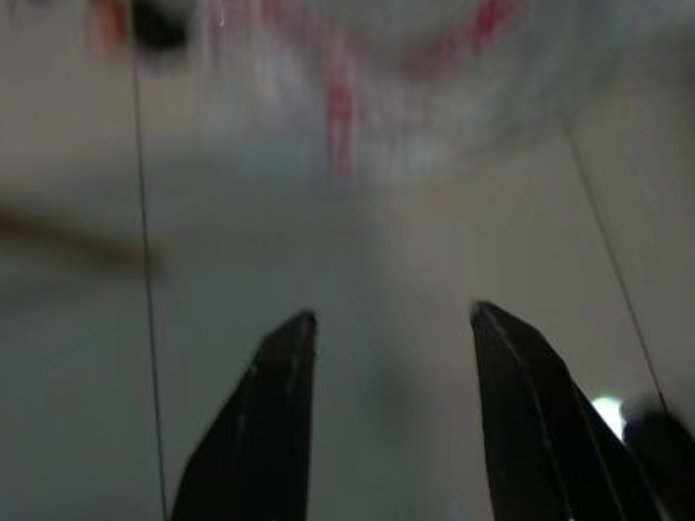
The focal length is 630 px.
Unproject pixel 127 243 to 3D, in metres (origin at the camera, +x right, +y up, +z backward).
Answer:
(-0.281, 0.021, -0.792)

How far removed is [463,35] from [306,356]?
70.2cm

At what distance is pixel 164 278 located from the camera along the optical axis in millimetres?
792

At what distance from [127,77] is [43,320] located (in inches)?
13.65

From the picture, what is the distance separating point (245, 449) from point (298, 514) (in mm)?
10

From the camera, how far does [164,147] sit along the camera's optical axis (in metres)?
0.834

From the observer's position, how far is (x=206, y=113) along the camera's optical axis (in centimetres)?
83.8

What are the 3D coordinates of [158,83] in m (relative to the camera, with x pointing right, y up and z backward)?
(-0.266, 0.249, -0.867)

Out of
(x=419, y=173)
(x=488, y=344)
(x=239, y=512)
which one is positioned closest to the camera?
(x=239, y=512)

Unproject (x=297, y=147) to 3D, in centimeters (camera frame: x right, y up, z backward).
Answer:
(-6.4, 14.4, -79.4)

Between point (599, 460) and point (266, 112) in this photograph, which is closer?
point (599, 460)

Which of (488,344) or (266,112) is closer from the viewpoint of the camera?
(488,344)

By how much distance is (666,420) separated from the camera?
664 mm

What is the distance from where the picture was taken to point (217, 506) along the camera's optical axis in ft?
0.235

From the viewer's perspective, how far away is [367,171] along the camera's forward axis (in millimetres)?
770

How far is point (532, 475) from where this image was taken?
0.256 feet

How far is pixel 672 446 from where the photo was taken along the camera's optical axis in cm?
64.9

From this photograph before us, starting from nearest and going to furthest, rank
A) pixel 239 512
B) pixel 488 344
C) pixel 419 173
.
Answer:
pixel 239 512
pixel 488 344
pixel 419 173

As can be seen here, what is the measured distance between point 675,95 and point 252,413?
913mm

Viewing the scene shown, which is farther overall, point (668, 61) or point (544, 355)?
point (668, 61)

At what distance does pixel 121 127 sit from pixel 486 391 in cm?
82.1

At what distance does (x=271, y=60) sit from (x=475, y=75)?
0.257 metres

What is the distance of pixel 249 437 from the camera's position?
79mm
